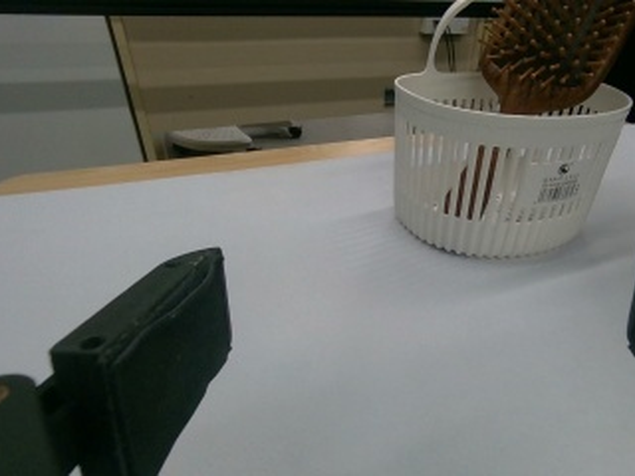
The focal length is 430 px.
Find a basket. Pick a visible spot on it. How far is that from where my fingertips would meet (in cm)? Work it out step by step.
Where the fingertips would meet: pixel (418, 266), depth: about 11.4 cm
Basket: pixel (518, 213), depth: about 26.9 cm
Forward = object depth - fingertip depth = 26.9 - 11.4 = 15.5 cm
Right of the fingertips: about 7.6 cm
Down from the fingertips: about -2.3 cm
Distance = sqrt(forward^2 + right^2 + down^2) = sqrt(15.5^2 + 7.6^2 + (-2.3)^2) = 17.4 cm
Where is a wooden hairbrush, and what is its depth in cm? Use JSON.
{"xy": [554, 40], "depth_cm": 26.7}
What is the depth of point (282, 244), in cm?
29.9
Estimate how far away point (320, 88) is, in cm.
144.1
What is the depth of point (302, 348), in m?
0.221
